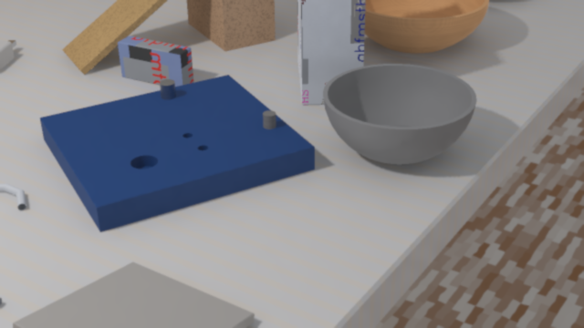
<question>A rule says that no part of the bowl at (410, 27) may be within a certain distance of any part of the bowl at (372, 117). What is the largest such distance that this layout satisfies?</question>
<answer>~88 mm</answer>
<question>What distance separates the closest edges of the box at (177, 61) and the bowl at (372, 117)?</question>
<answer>~131 mm</answer>
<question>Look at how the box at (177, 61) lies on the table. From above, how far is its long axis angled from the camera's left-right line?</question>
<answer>~27 degrees</answer>
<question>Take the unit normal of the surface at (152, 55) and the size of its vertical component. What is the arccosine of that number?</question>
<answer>~90 degrees</answer>
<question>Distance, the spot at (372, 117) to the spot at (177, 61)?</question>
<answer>~159 mm</answer>
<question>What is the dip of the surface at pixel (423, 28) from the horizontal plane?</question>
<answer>~79 degrees</answer>
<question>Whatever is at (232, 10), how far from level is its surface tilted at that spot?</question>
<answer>~90 degrees</answer>
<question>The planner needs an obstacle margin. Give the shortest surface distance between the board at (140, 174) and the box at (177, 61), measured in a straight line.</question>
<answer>~25 mm</answer>
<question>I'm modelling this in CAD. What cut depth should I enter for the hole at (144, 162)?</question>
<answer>~8 mm</answer>
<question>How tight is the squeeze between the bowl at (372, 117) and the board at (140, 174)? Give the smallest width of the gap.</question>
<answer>~18 mm</answer>
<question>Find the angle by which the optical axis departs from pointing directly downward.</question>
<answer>~60 degrees</answer>
